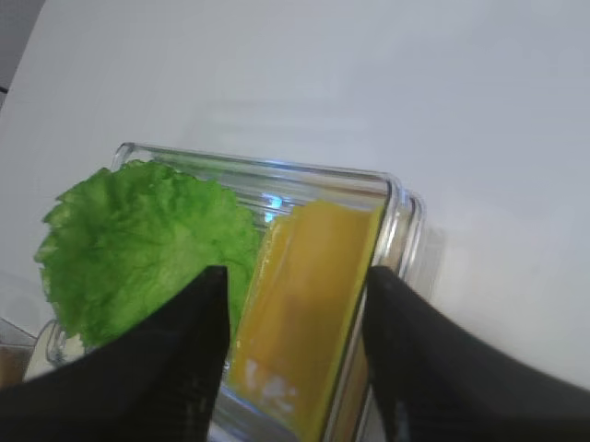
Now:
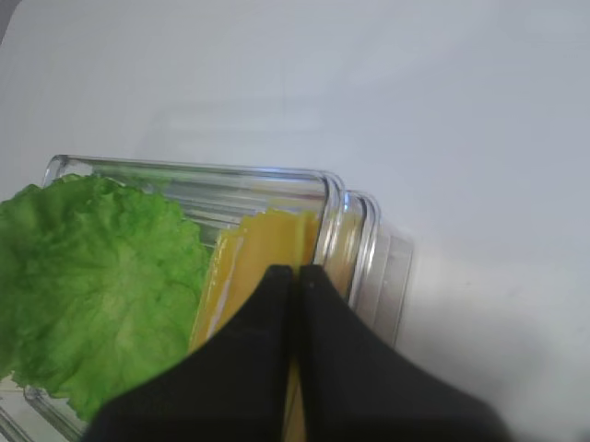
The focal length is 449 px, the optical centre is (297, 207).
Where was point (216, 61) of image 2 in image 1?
[261, 62]
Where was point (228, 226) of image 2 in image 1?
[278, 214]
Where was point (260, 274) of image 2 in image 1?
[312, 257]
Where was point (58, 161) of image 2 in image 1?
[126, 147]
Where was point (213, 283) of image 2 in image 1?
[266, 262]
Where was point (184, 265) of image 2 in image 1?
[237, 246]
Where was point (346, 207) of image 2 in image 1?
[402, 205]
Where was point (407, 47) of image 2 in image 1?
[445, 65]
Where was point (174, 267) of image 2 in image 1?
[227, 247]
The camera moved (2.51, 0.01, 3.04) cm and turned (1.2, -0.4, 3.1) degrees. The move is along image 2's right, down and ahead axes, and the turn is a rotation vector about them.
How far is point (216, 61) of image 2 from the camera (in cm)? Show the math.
Same point in image 1: (261, 62)
Lens distortion: small
Without the rotation = (261, 62) rotated by (-1.2, 0.4, -3.1) degrees = (257, 74)
Disparity in x = 257 - 216 = 41 px
Pixels from centre = 257 - 297 = -40 px
Depth = (focal length * move right - pixels from centre * move ahead) / disparity = (449 * 2.51 - (-40) * 3.04) / 41 = (1126.99 - (-121.6)) / 41 = 1248.59 / 41 = 30.5 cm
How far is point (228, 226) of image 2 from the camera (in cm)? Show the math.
Same point in image 1: (278, 214)
Lens distortion: small
Without the rotation = (278, 214) rotated by (-1.2, 0.4, -3.1) degrees = (282, 224)
Disparity in x = 282 - 228 = 54 px
Pixels from centre = 282 - 297 = -15 px
Depth = (focal length * move right - pixels from centre * move ahead) / disparity = (449 * 2.51 - (-15) * 3.04) / 54 = (1126.99 - (-45.6)) / 54 = 1172.59 / 54 = 21.7 cm
